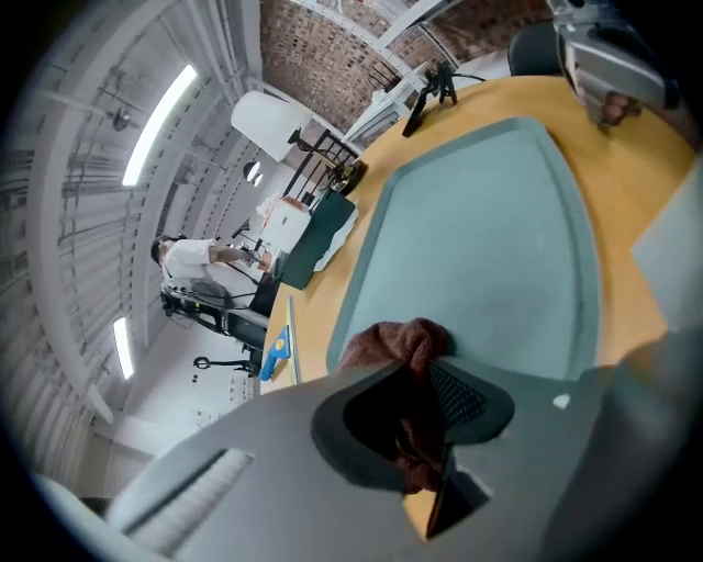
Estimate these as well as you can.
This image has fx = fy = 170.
Looking at this photo, what's the depth of the spot at pixel (301,290)?
[A] 0.23m [B] 0.40m [C] 0.13m [D] 0.71m
[B]
Based on this photo, what's the distance between the spot at pixel (257,179) and the dark red cloth at (397,343)?
[A] 5.01m [B] 8.20m
[A]
depth of the spot at pixel (214,353)
[A] 5.12m [B] 2.83m
[B]
Estimate depth: the spot at pixel (285,199).
[A] 0.10m [B] 0.05m [C] 0.31m [D] 0.17m
[C]
Using depth, how far is the spot at pixel (215,349) from the spot at pixel (301,290)?
[A] 2.80m [B] 1.92m [C] 1.32m [D] 4.09m
[D]
camera to the dark red cloth at (397,343) distance pls
[A] 0.11m [B] 0.75m [C] 0.21m [D] 0.40m
[A]
I'd like the distance from the camera to the spot at pixel (257,179).
[A] 5.10m [B] 7.33m [C] 2.47m [D] 3.55m
[D]
Depth estimate for the spot at pixel (326,131), please.
[A] 0.52m [B] 1.31m [C] 0.83m [D] 2.08m
[D]
